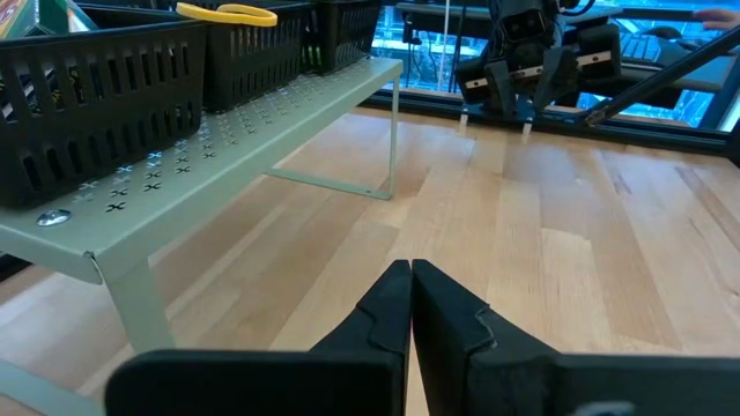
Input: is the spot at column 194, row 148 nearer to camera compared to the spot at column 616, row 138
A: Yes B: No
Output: A
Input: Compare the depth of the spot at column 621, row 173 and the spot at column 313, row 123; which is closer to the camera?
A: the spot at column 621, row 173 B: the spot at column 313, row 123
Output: B
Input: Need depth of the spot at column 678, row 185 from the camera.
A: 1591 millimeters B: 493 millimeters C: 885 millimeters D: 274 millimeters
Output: B
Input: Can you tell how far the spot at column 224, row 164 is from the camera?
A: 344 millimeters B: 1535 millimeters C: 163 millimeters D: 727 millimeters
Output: C
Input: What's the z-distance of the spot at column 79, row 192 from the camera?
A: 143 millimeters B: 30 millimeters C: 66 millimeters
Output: A
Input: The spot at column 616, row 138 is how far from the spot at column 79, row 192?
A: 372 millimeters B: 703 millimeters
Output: B
